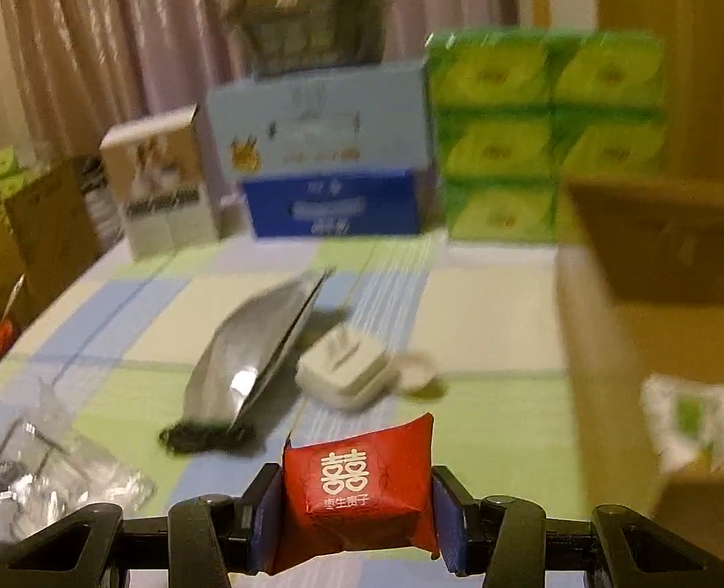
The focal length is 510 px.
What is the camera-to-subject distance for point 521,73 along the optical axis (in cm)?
48.8

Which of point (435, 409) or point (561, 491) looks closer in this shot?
point (561, 491)

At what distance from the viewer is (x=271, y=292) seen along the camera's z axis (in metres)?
0.459

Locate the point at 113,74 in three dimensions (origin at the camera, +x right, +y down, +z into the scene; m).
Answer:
(-0.837, -0.777, 1.500)

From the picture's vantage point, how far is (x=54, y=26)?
4.832ft

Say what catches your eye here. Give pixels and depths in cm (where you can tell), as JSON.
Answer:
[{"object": "black cable", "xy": [200, 436]}, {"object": "open cardboard box", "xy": [699, 306], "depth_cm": 43.2}, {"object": "rack", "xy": [49, 477]}, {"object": "red candy packet", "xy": [360, 494], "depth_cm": 12.0}]

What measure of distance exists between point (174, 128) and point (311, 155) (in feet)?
0.604

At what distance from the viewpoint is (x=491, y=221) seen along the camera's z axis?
58.0 centimetres

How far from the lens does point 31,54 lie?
60.65 inches

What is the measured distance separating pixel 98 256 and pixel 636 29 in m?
1.551

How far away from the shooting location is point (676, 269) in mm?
418

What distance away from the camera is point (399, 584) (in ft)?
0.813

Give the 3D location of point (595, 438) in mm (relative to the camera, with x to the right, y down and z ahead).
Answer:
(131, 78, 257)

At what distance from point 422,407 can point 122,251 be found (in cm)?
56.1

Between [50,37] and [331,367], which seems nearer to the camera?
[331,367]

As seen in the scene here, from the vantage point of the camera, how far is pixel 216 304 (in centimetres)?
55.1

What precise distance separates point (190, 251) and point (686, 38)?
797 mm

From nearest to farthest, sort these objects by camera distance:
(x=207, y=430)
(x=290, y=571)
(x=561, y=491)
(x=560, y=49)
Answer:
(x=290, y=571)
(x=561, y=491)
(x=207, y=430)
(x=560, y=49)
